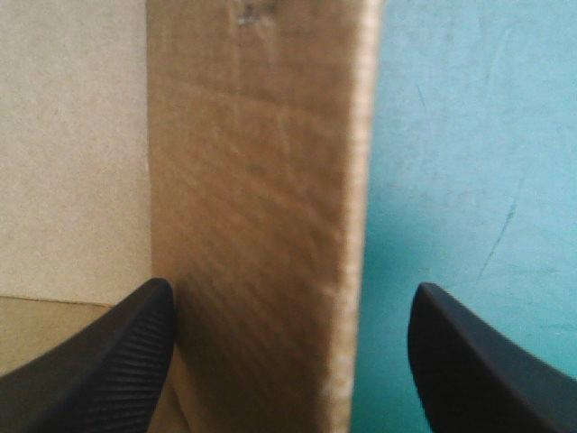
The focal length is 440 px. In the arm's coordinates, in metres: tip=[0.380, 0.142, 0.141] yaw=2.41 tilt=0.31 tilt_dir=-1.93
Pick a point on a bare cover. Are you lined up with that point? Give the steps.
Bare cover: at (470, 134)
Going straight down, the gripper lands at: (292, 312)
Offset right in the picture ≈ 0.059 m
Offset up in the picture ≈ 0.053 m
Picture right, in the arm's axes = (cos(yaw), sin(yaw)) = (cos(2.41), sin(2.41)) = (-0.744, 0.668)
Picture up, in the arm's axes = (-sin(yaw), cos(yaw)) = (-0.668, -0.744)
Move = offset right × picture right + offset up × picture up = 0.059 × (-0.744, 0.668) + 0.053 × (-0.668, -0.744) = (-0.079, 0.000) m
Target = tip + move = (0.380, 0.142) + (-0.079, 0.000) = (0.301, 0.142) m
Distance to move = √((-0.079)² + 0.000²) = 0.079 m
Lined up (within 0.02 m)? 0.079 ≥ 0.02, so no
